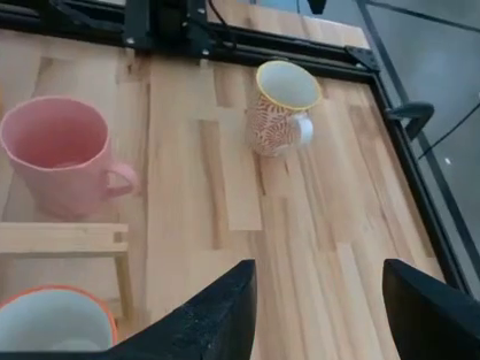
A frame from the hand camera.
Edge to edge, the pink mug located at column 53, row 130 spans 8.4 cm.
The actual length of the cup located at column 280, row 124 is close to 12.2 cm.
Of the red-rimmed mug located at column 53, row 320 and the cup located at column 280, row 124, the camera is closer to the red-rimmed mug.
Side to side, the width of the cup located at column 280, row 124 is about 6.8 cm.
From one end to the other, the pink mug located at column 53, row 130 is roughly 11.9 cm.
